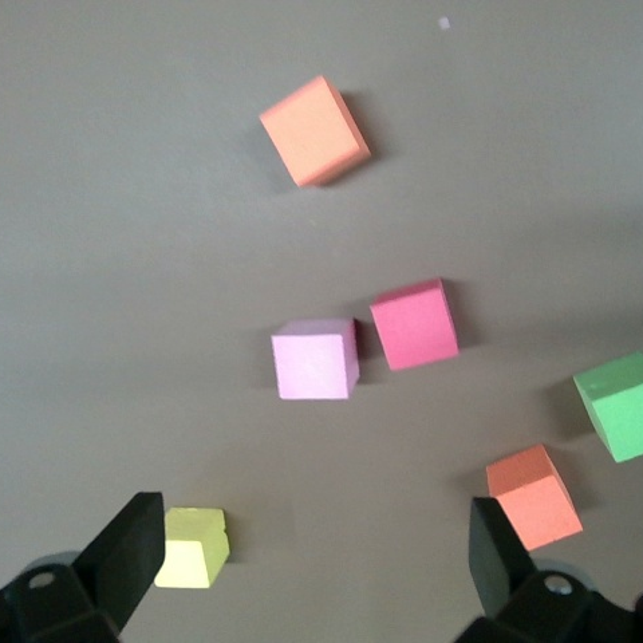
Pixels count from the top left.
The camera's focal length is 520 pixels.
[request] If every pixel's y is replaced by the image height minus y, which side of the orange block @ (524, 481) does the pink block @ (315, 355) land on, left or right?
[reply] left
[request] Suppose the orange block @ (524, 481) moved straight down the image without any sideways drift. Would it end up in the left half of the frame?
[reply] no
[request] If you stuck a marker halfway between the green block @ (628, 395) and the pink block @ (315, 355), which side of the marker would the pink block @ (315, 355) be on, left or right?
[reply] left
